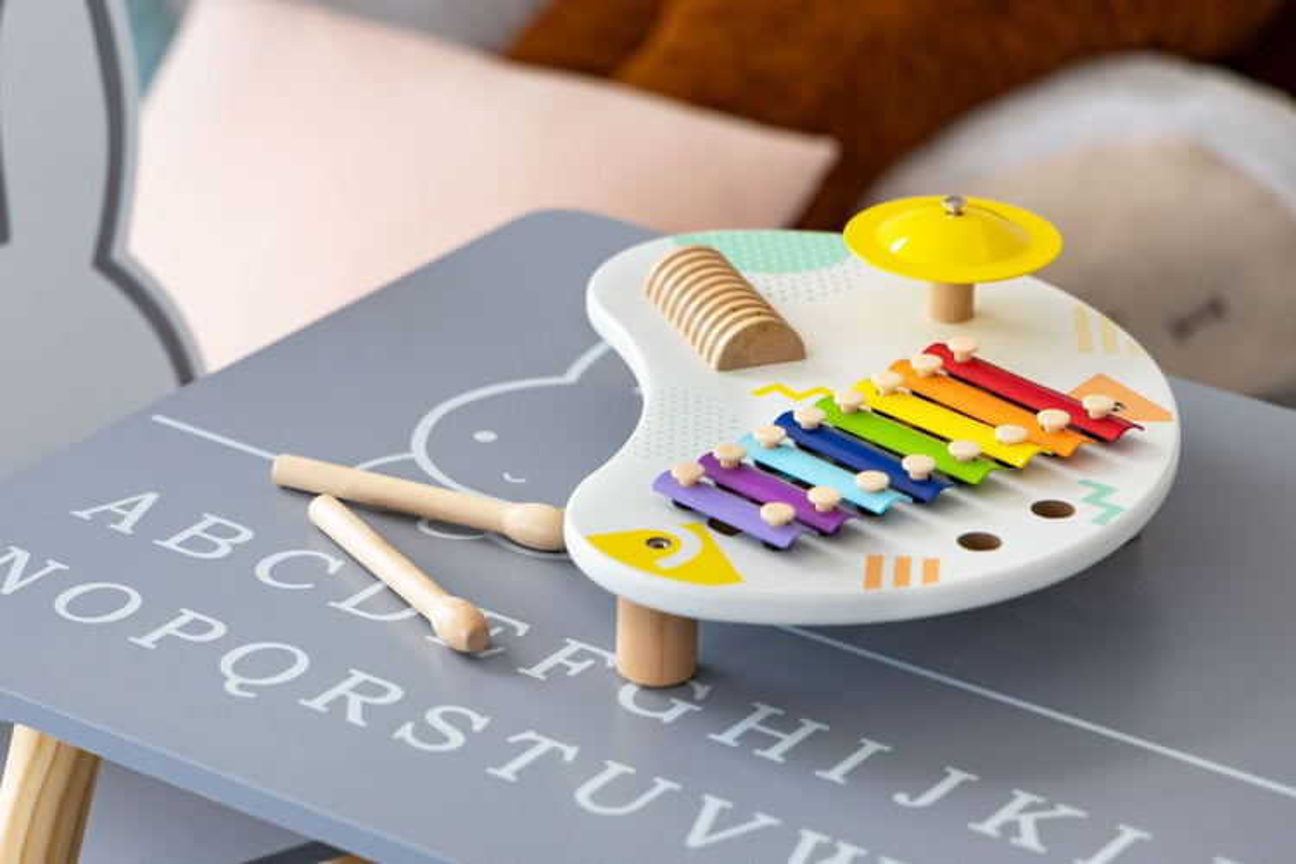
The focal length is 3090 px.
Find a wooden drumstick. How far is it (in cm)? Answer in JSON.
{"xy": [425, 501], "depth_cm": 140.5}
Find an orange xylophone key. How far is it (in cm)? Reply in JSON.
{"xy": [987, 408], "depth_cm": 139.8}
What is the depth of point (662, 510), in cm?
131.3
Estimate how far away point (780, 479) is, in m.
1.343
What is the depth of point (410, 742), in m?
1.260
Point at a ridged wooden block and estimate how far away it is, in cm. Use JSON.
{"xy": [721, 311], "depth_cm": 144.9}
